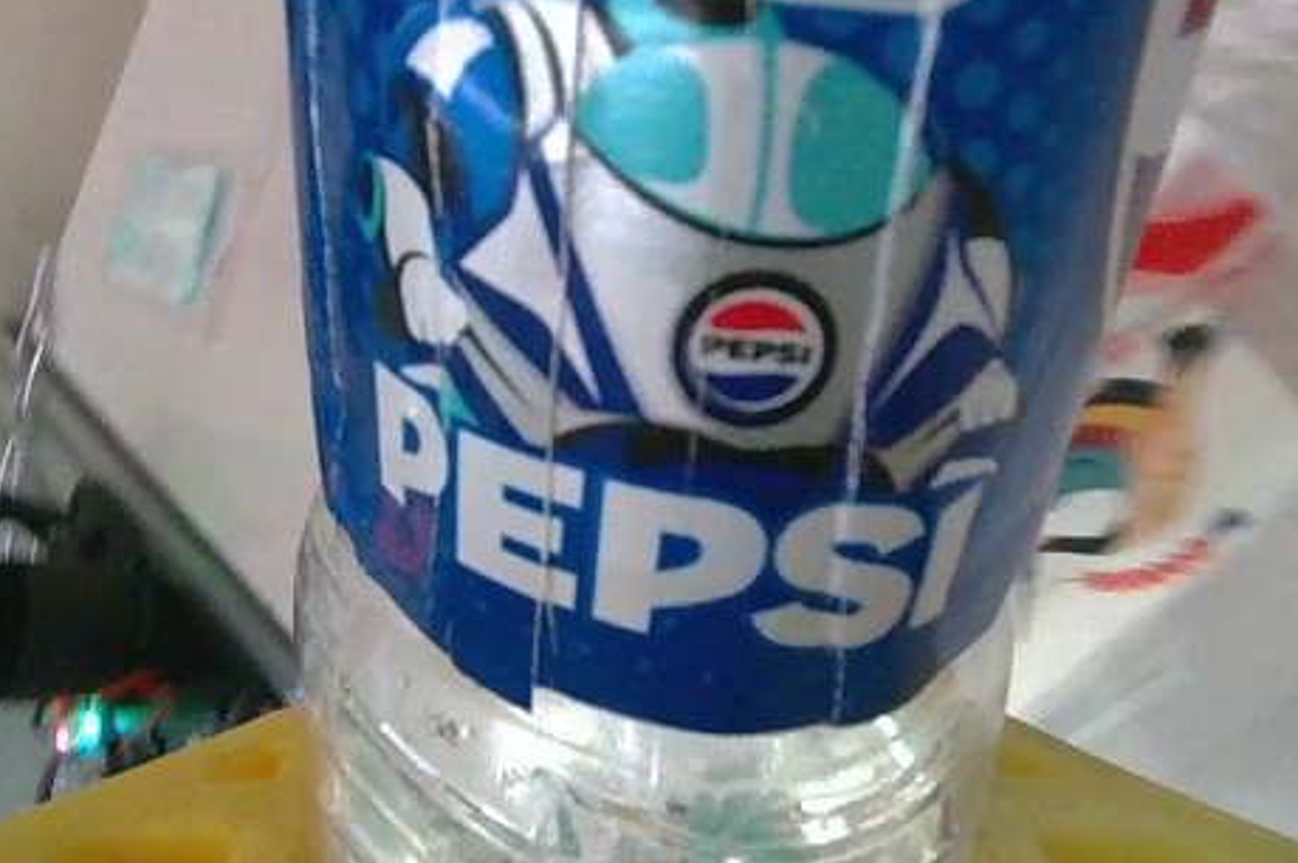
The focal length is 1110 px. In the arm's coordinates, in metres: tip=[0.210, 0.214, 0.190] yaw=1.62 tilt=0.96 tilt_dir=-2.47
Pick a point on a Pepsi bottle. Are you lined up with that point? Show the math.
Pepsi bottle: at (735, 260)
Going straight down, the gripper lands at: (1182, 710)
Gap right in the picture: about 0.036 m, ignoring height (the point only appears left of the landing spot because of the viewpoint)
Gap up in the picture: about 0.027 m
Picture right, in the arm's axes = (cos(yaw), sin(yaw)) = (cos(1.62), sin(1.62)) = (-0.049, 0.999)
Picture up, in the arm's axes = (-sin(yaw), cos(yaw)) = (-0.999, -0.049)
Move = gap right * picture right + gap up * picture up = 0.036 * (-0.049, 0.999) + 0.027 * (-0.999, -0.049) = (-0.029, 0.035) m
Target = tip + move = (0.210, 0.214) + (-0.029, 0.035) = (0.181, 0.249) m
Length of the move = sqrt((-0.029)^2 + 0.035^2) = 0.045 m
Lined up (within 0.02 m)? 0.045 >= 0.02, so no
